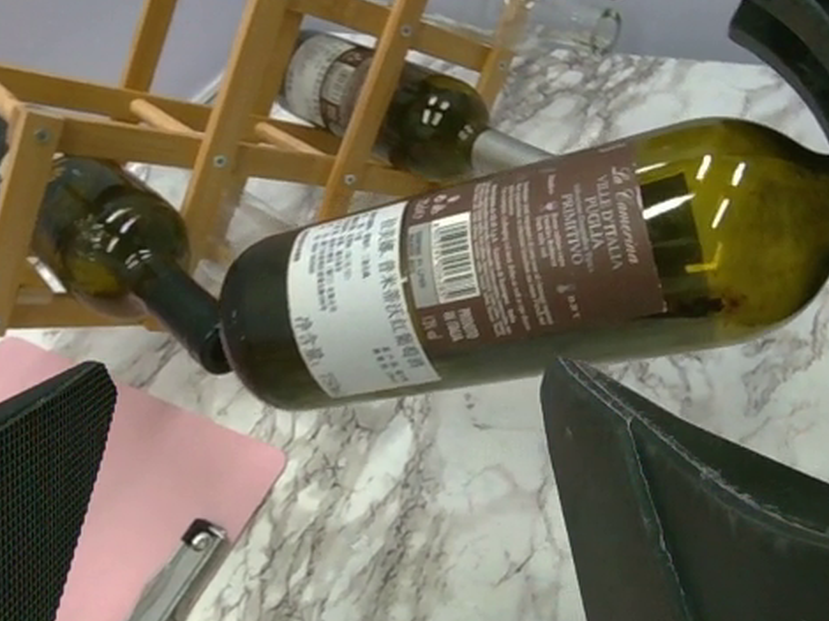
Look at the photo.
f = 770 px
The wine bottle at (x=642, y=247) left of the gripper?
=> No
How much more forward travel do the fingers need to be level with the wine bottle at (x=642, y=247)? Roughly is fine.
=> 3 in
